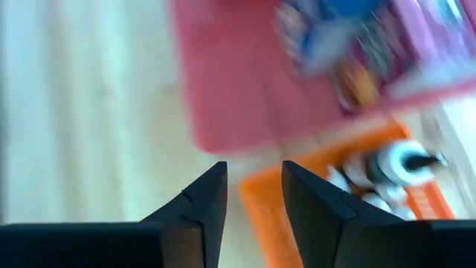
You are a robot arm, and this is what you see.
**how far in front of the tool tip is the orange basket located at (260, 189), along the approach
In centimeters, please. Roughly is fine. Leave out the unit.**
10

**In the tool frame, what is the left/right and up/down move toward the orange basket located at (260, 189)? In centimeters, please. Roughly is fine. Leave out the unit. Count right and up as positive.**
[1, -8]

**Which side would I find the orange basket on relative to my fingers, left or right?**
right

